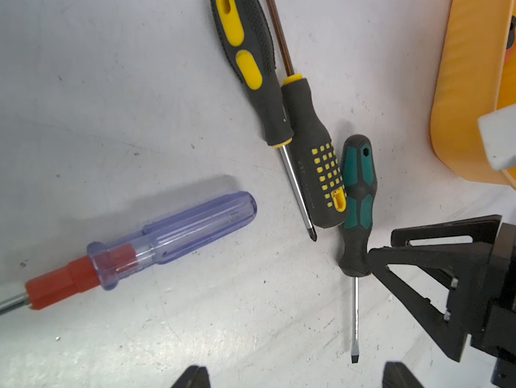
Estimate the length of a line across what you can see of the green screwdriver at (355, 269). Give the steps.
Real span ~ 17.9 cm
Opposite edges: (353, 362), (360, 135)
Apparent span = sqrt((360 - 353)**2 + (362 - 135)**2) = 227 px
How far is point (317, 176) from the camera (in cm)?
18.6
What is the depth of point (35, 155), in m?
0.117
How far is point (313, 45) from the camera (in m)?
0.205
